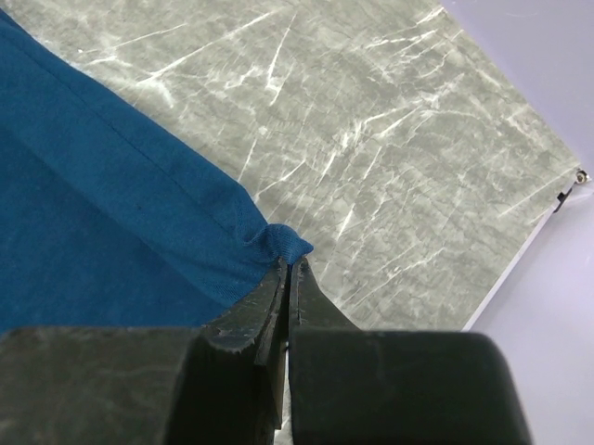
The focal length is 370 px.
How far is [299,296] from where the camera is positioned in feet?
0.33

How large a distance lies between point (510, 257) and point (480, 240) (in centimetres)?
2.8

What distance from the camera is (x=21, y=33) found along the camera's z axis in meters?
0.19

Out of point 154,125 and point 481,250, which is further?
point 481,250

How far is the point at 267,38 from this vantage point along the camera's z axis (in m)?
0.23

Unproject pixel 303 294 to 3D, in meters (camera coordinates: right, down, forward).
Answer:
(0.000, 0.021, 0.102)

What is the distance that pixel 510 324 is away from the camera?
252 millimetres

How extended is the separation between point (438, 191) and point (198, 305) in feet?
0.57

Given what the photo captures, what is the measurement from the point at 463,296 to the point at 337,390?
0.25 m

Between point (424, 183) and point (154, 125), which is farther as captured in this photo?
point (424, 183)

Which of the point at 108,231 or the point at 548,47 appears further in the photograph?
the point at 548,47

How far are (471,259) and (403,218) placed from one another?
59mm

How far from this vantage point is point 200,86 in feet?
0.72

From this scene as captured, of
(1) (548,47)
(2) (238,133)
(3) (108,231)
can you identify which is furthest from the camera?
(1) (548,47)

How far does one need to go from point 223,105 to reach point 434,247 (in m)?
0.17

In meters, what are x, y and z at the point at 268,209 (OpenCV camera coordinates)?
(-0.022, -0.007, 0.224)

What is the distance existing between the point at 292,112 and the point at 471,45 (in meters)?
0.15

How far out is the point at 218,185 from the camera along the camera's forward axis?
0.20 meters

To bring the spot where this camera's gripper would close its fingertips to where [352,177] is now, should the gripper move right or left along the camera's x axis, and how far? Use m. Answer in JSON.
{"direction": "right", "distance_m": 0.037}

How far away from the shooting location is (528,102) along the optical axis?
0.919ft

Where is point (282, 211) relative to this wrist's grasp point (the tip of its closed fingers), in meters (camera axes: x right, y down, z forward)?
(-0.008, -0.024, 0.077)

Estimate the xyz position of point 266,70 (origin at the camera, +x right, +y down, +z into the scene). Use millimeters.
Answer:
(-24, -96, 232)

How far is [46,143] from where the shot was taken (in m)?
0.19

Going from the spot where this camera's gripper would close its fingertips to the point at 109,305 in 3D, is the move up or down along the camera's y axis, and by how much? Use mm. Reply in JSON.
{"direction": "down", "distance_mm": 27}

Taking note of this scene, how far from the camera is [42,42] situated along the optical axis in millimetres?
203

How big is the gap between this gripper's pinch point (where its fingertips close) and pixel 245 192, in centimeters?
6.4

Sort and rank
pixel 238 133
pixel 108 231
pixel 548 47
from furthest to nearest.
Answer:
pixel 548 47 → pixel 238 133 → pixel 108 231
